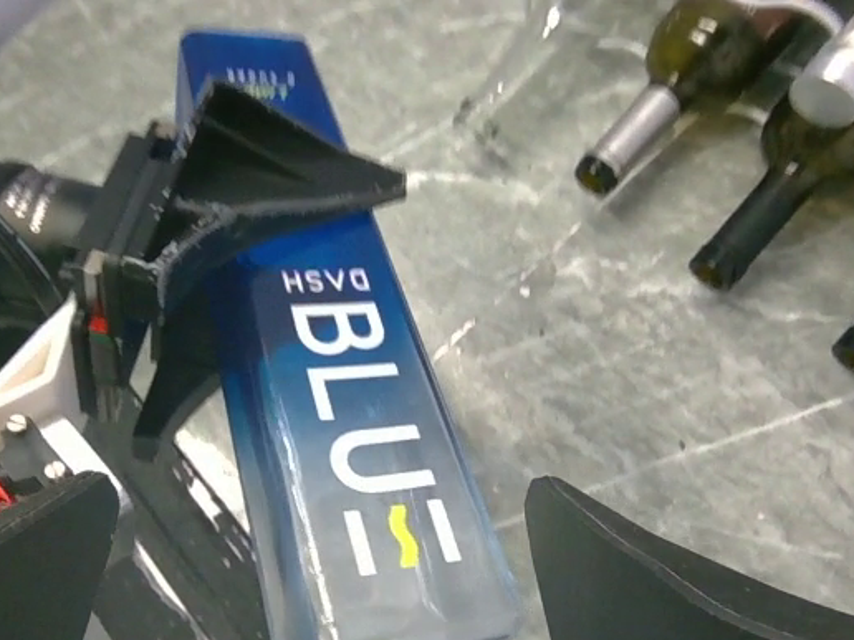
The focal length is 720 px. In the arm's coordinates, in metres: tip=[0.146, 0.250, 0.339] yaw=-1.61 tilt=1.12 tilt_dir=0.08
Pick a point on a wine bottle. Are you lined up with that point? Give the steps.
Wine bottle: at (722, 37)
Going straight down, the gripper lands at: (370, 505)
Offset right in the image ≈ 0.175 m
Offset up in the image ≈ 0.296 m
Image right, in the arm's axes = (cos(yaw), sin(yaw)) = (cos(-1.61), sin(-1.61)) = (-0.039, -0.999)
Image up, in the arm's axes = (-sin(yaw), cos(yaw)) = (0.999, -0.039)
Move = offset right · image right + offset up · image up = 0.175 · (-0.039, -0.999) + 0.296 · (0.999, -0.039) = (0.289, -0.186) m
Goal = tip + move = (0.146, 0.250) + (0.289, -0.186) = (0.435, 0.064) m
Length of the move = √(0.289² + (-0.186)²) = 0.344 m
Lined up (within 0.02 m)? 0.344 ≥ 0.02, so no
